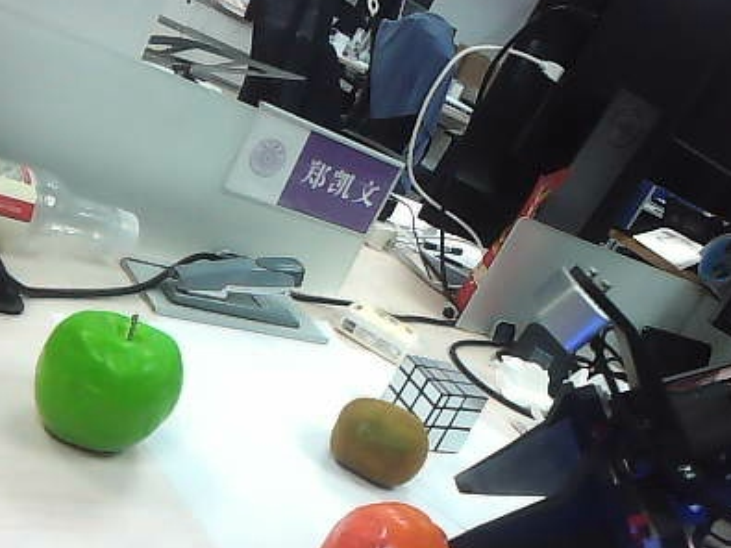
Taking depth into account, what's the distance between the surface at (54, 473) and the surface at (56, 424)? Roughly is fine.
28 millimetres
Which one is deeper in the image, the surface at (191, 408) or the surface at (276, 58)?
The surface at (276, 58)
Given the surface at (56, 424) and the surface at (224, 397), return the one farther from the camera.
The surface at (224, 397)
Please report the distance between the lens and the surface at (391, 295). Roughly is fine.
1063 millimetres
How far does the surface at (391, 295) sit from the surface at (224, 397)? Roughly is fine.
474 millimetres
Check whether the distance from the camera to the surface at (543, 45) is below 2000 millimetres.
Yes
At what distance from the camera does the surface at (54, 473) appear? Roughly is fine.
452 millimetres
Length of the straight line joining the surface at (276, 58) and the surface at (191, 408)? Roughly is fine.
1882 millimetres
